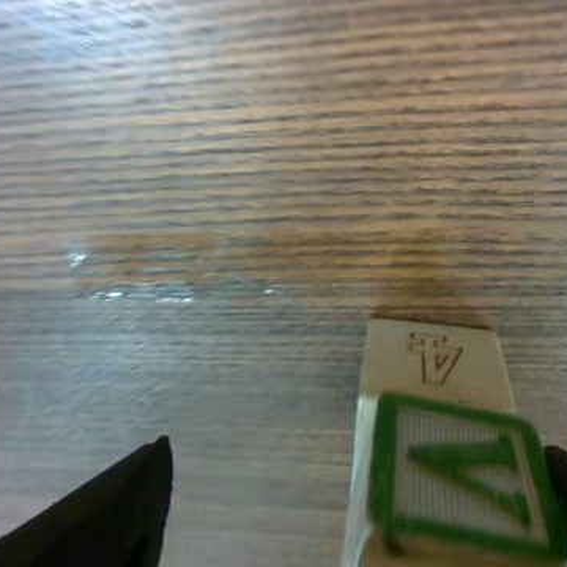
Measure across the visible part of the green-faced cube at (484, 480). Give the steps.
Actual span: about 2.9 cm
Endpoints: (370, 472), (551, 486)
Span in pixels = sqrt((551 - 370)^2 + (486 - 472)^2) = 182 px
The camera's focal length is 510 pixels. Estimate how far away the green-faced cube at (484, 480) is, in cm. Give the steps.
Distance from the camera = focal length * actual span / span in pixels = 510 * 2.9 / 182 = 8.1 cm
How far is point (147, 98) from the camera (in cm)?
10.6
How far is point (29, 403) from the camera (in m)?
0.151
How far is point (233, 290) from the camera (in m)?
0.125
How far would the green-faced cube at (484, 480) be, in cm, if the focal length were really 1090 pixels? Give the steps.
Distance from the camera = focal length * actual span / span in pixels = 1090 * 2.9 / 182 = 17.4 cm
